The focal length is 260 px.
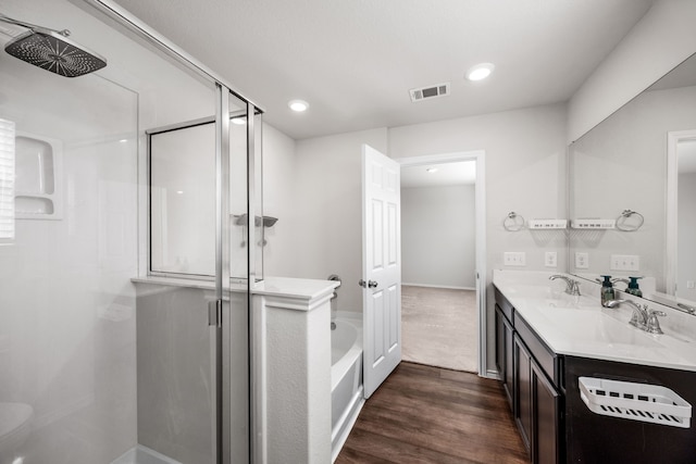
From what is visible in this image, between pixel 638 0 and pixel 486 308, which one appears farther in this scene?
pixel 486 308

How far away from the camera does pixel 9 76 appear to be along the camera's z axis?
86 centimetres

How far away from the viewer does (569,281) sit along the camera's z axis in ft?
6.36

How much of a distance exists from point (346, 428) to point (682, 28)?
2755 millimetres

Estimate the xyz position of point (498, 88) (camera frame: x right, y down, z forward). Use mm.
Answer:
(1185, -1129, 2010)

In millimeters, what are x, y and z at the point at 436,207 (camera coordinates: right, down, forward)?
(2179, -615, 6281)

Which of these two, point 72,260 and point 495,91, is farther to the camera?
point 495,91

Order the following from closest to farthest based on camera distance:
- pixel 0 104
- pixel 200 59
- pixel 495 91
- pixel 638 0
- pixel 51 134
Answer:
pixel 0 104
pixel 51 134
pixel 638 0
pixel 200 59
pixel 495 91

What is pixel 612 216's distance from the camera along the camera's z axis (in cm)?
169

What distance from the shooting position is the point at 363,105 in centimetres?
230

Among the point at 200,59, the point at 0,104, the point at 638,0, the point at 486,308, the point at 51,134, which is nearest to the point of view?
the point at 0,104

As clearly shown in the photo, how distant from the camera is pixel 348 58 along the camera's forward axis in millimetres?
1655

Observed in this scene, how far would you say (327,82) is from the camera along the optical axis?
194 centimetres

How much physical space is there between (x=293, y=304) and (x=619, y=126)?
222 cm

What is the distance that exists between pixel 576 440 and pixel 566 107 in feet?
8.15

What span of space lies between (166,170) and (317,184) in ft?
6.14

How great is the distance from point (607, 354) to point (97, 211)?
2.22m

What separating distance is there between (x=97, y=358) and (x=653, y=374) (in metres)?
2.31

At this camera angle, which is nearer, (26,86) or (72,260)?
(26,86)

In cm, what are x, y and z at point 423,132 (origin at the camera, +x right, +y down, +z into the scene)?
(78, -103, 264)

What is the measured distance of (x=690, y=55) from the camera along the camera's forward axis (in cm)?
109

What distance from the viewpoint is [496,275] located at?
7.75 ft

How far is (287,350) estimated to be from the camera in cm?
123
